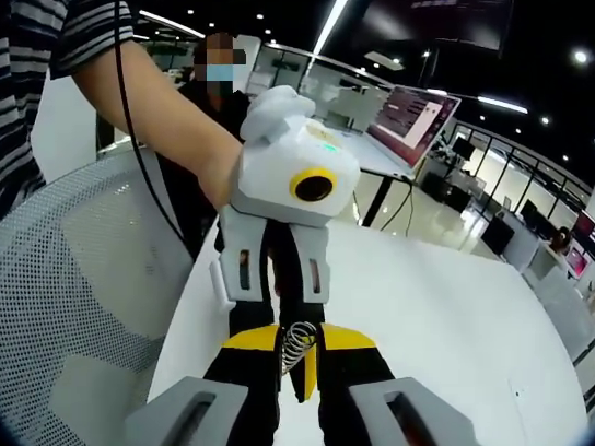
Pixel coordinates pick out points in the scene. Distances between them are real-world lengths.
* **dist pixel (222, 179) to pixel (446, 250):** 26.4 inches
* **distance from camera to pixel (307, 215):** 6.2 inches
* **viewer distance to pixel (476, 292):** 17.8 inches
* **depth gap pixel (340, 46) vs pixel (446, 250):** 143.2 inches
